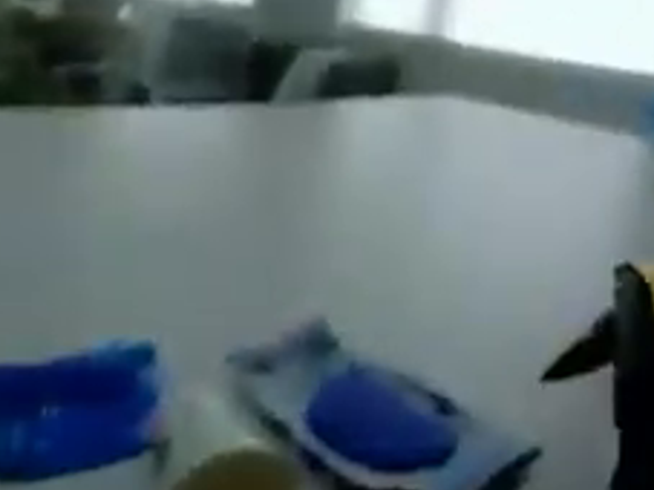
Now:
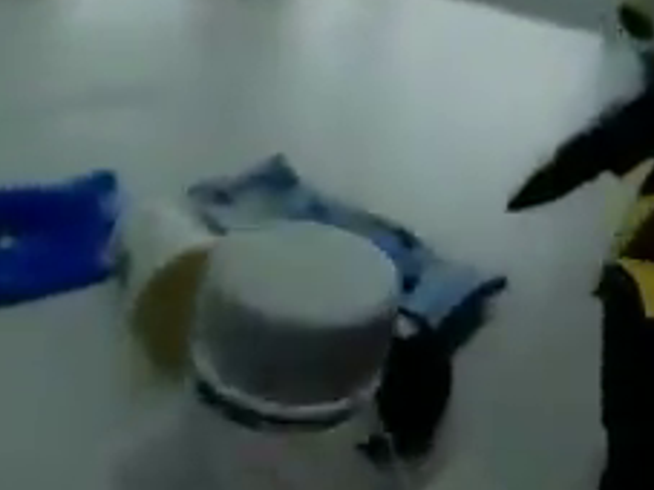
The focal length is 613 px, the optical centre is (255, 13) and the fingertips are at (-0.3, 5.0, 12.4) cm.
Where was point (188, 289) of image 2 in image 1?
[224, 485]
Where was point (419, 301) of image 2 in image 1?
[449, 476]
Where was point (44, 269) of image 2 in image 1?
[81, 443]
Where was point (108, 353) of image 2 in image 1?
out of view
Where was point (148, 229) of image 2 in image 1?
[188, 421]
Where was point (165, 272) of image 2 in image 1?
[202, 471]
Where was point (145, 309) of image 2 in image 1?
out of view
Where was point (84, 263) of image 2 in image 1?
[122, 437]
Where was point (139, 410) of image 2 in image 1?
out of view
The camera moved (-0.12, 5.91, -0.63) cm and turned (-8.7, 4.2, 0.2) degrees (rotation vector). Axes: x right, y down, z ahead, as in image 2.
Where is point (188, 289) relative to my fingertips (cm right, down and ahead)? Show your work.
In image 1: (224, 485)
Lens distortion: too large to triangulate
Depth ≈ 26.8 cm
Right of the camera ≈ -3.2 cm
Down from the camera ≈ 13.1 cm
From the fingertips = (right, down, depth) − fingertips = (-3.2, 13.1, 26.8) − (-0.3, 5.0, 12.4) = (-2.9, 8.1, 14.4) cm
Would closing now pinch that exact spot? no
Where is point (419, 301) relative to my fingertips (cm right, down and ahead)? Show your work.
In image 1: (449, 476)
Lens distortion: too large to triangulate
Depth ≈ 33.5 cm
Right of the camera ≈ 10.0 cm
Down from the camera ≈ 17.5 cm
From the fingertips = (right, down, depth) − fingertips = (10.0, 17.5, 33.5) − (-0.3, 5.0, 12.4) = (10.3, 12.5, 21.1) cm
Would closing now pinch that exact spot? no
